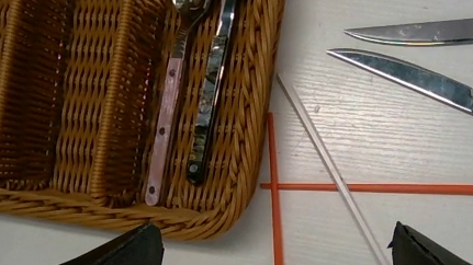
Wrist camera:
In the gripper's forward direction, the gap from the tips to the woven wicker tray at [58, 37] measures 23 centimetres.
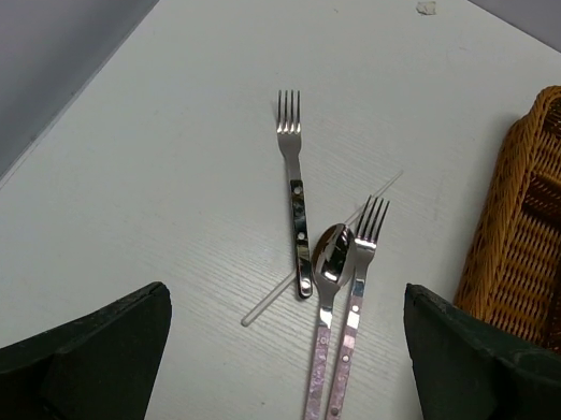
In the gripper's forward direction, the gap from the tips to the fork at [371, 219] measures 21 centimetres.
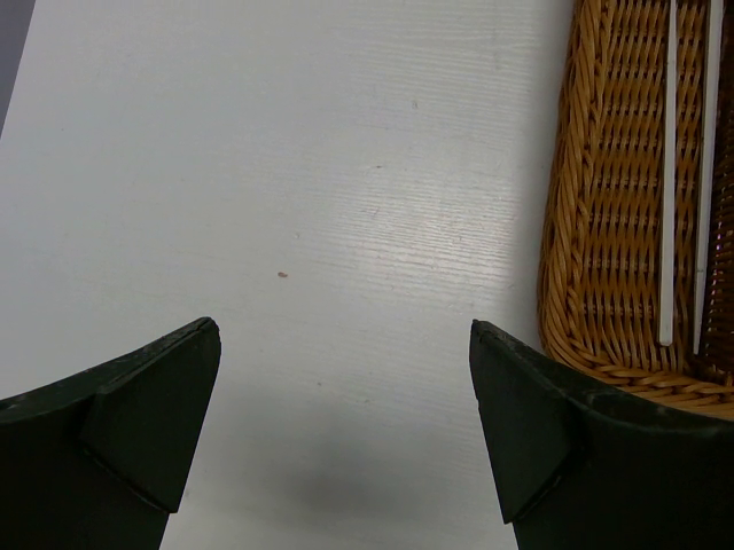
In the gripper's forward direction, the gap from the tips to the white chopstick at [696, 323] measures 7 centimetres.
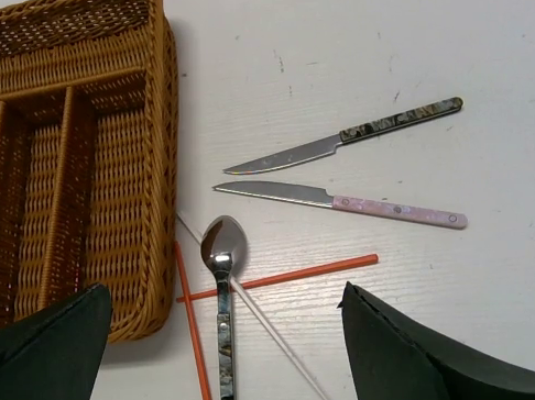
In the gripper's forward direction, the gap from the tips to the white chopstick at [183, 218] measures 21 centimetres.
